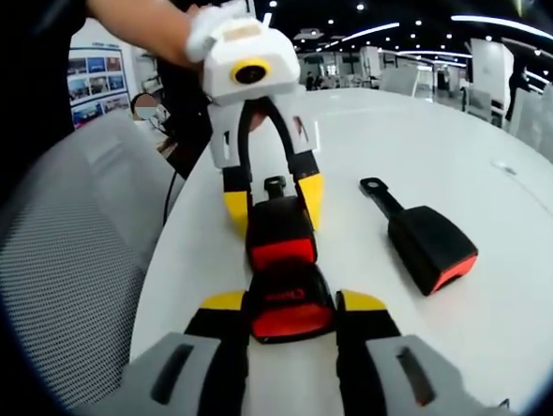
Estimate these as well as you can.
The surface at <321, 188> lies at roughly 17.0 centimeters from the camera.
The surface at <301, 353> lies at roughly 9.4 centimeters from the camera.
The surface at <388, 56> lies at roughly 405.5 centimeters from the camera.
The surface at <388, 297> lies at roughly 10.9 centimeters from the camera.
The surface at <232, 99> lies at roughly 13.8 centimeters from the camera.
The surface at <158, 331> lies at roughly 11.3 centimeters from the camera.
